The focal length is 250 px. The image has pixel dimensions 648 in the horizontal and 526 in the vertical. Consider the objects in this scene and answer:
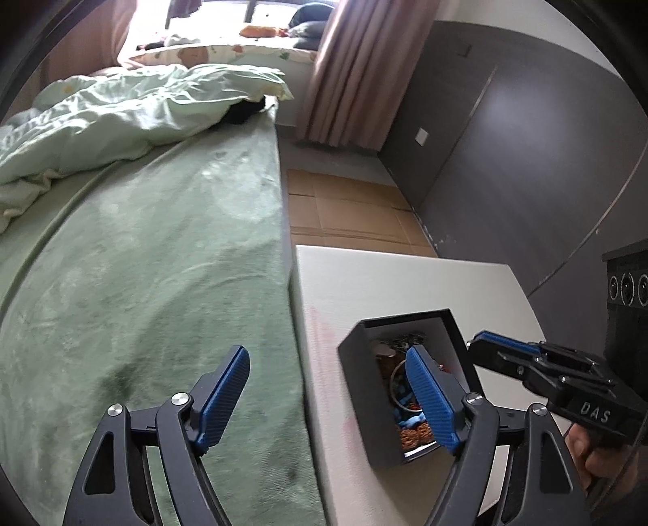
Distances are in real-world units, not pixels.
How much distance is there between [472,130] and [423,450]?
115.8cm

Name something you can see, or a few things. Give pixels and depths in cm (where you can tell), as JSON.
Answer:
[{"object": "metal bangle", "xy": [395, 378]}, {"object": "green blanket", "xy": [154, 291], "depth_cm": 20.2}]

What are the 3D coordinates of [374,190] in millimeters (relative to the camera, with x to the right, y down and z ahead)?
(267, -498, 1288)

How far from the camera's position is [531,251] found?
0.61m

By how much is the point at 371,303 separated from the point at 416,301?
0.06 m

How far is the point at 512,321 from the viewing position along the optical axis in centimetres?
32.1

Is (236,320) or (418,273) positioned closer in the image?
(236,320)

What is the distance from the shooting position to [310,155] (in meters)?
1.36

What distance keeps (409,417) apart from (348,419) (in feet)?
0.17

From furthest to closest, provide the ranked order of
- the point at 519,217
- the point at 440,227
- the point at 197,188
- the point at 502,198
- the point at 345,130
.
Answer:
the point at 345,130
the point at 440,227
the point at 502,198
the point at 519,217
the point at 197,188

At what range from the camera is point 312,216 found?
1019 mm

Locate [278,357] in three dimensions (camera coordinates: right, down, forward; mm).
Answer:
(-42, 67, 211)

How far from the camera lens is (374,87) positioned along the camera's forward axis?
1132 millimetres

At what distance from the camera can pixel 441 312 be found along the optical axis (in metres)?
0.22

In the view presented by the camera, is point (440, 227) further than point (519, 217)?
Yes

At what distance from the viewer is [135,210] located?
255 mm

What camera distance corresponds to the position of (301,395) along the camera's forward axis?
0.20 m

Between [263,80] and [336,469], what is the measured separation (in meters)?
0.76
